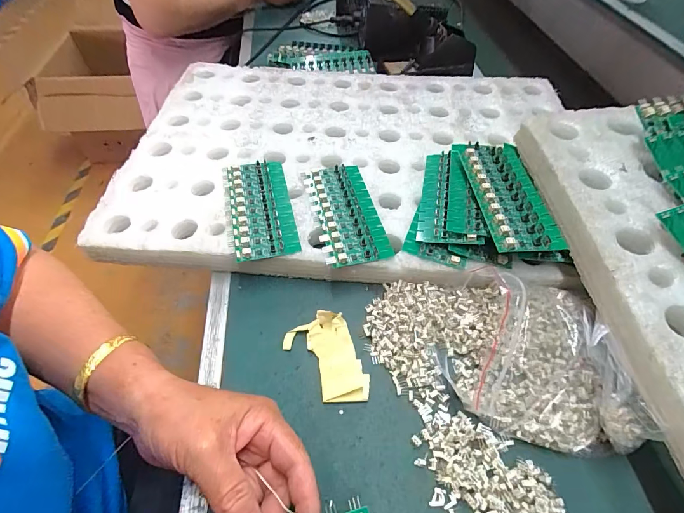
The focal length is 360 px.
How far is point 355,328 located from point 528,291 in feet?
0.55

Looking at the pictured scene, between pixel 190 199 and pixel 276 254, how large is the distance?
0.13 metres

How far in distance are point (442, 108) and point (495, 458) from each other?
433 millimetres

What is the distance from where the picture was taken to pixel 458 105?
1.678 ft

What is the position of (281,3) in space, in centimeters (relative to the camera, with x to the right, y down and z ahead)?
(-14.4, -59.6, 84.1)

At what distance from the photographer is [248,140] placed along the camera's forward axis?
45.2cm

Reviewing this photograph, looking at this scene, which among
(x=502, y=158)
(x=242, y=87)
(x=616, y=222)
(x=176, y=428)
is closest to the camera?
(x=176, y=428)

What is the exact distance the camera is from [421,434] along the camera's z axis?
0.923 ft

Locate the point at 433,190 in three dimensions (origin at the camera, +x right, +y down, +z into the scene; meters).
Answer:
(0.100, -0.072, 0.390)

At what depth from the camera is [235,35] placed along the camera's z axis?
32.44 inches

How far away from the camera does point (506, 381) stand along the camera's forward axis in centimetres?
30.4

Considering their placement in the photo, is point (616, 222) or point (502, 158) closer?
point (616, 222)

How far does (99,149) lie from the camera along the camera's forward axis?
5.121ft

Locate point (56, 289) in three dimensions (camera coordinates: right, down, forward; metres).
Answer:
(-0.222, 0.025, 0.278)

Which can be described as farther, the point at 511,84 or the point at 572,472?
the point at 511,84

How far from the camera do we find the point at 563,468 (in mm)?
268

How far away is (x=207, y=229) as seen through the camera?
36.3cm

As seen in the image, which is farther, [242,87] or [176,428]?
[242,87]

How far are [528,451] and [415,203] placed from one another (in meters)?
0.25

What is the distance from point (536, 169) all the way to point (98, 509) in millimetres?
497

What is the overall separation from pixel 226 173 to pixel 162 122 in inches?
5.59

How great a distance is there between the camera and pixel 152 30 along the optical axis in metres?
0.69

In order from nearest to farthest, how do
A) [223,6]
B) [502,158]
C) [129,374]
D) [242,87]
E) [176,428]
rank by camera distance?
[176,428]
[129,374]
[502,158]
[242,87]
[223,6]
